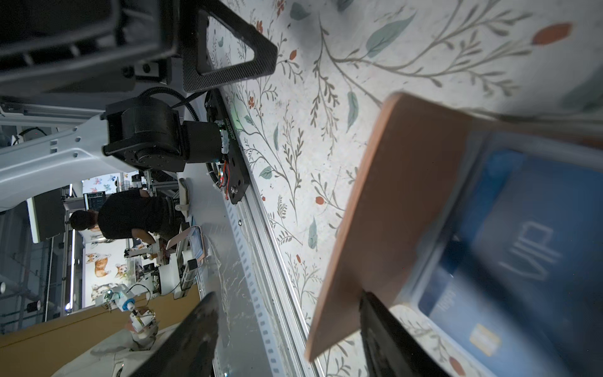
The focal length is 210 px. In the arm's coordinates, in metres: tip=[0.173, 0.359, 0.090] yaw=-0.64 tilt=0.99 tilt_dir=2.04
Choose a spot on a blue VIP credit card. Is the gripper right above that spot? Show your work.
Blue VIP credit card: at (522, 261)
Where the gripper would land: (385, 257)
Gap right in the image ≈ 0.062 m
Gap up in the image ≈ 0.022 m
Image right, in the arm's axes = (cos(yaw), sin(yaw)) = (cos(-0.64), sin(-0.64)) = (0.802, -0.597)
Image up, in the arm's axes = (-sin(yaw), cos(yaw)) = (0.597, 0.802)
Move = gap right · image right + gap up · image up = 0.062 · (0.802, -0.597) + 0.022 · (0.597, 0.802) = (0.063, -0.019) m
New position = tip + move = (0.173, 0.359) + (0.063, -0.019) = (0.236, 0.340) m
Distance to move = √(0.063² + (-0.019)²) = 0.066 m
Lined up (within 0.02 m)? 0.066 ≥ 0.02, so no
